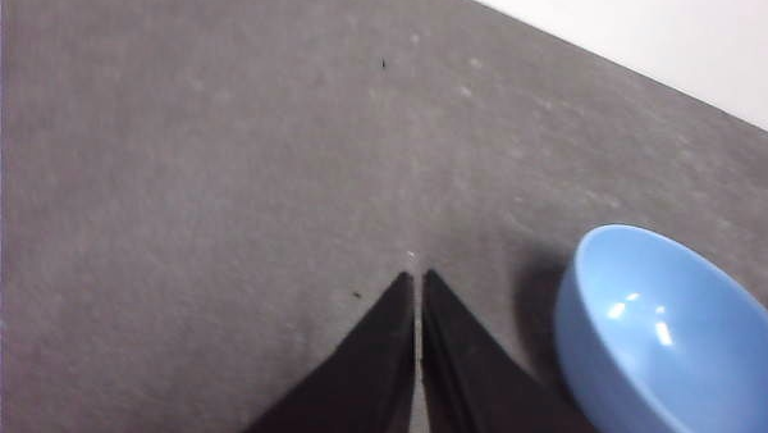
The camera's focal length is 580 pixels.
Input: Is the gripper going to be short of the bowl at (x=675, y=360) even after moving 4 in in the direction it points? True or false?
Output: true
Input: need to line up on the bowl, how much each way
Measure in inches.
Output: right by 5.4 in; down by 5.8 in
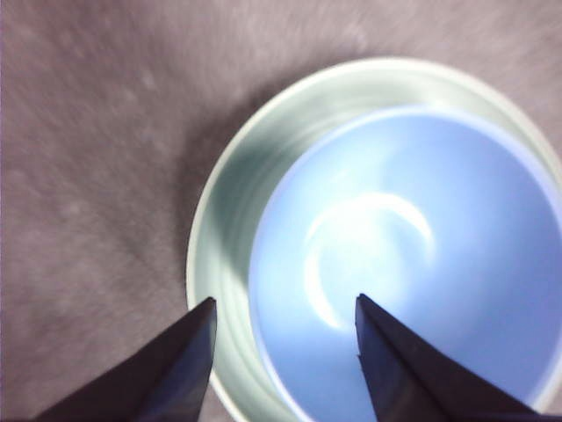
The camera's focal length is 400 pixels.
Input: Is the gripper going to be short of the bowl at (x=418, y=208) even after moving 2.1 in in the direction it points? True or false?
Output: true
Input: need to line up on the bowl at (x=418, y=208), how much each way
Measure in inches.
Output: right by 2.6 in; up by 0.0 in
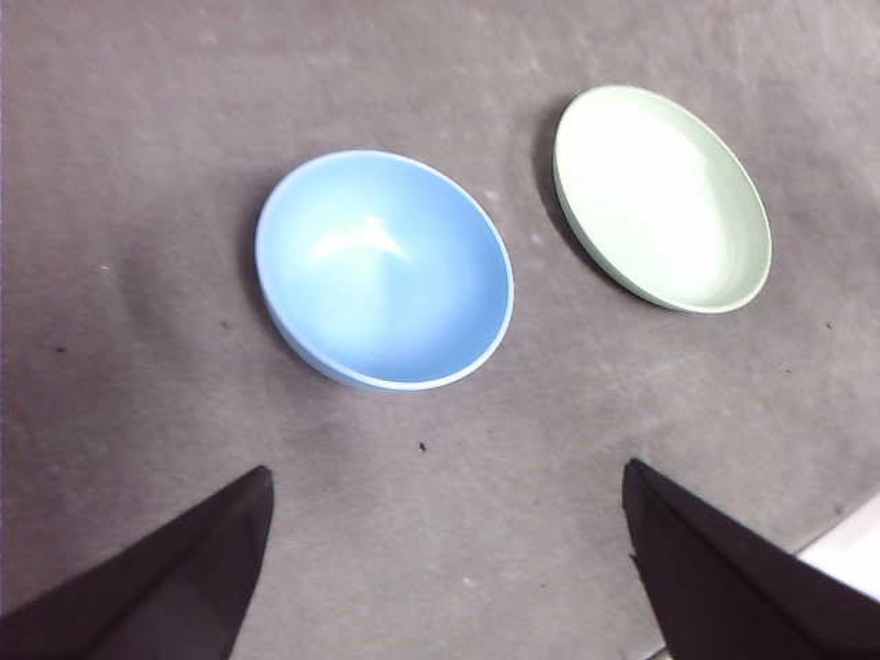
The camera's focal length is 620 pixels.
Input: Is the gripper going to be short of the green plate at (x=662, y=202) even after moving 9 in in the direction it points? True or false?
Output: true
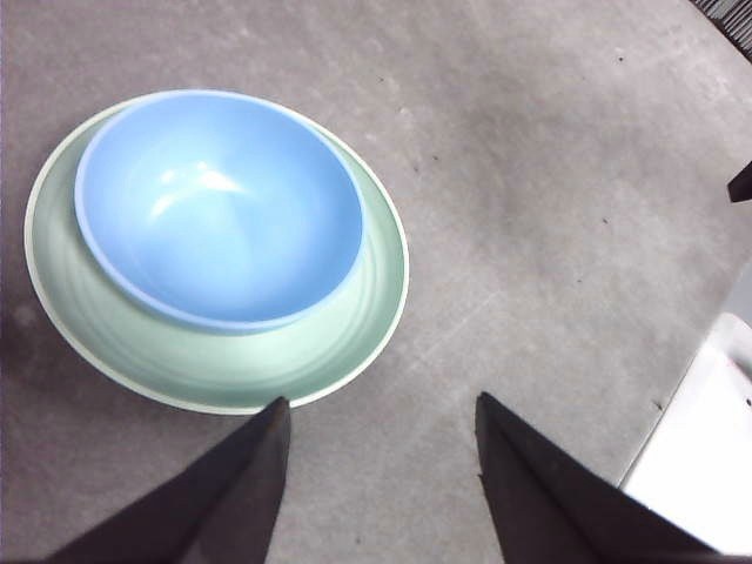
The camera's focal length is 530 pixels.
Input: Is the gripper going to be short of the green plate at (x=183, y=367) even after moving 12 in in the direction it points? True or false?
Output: false
